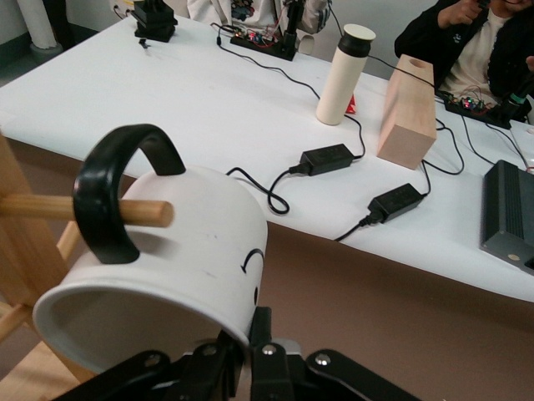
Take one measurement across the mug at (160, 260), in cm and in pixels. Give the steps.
Physical size ~ 7.9 cm
Edges: (81, 235), (258, 292)
Size in the image = sqrt((258 - 81)**2 + (292 - 235)**2) = 186 px
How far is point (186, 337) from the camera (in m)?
0.182
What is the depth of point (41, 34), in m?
1.870
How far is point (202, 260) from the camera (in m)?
0.131
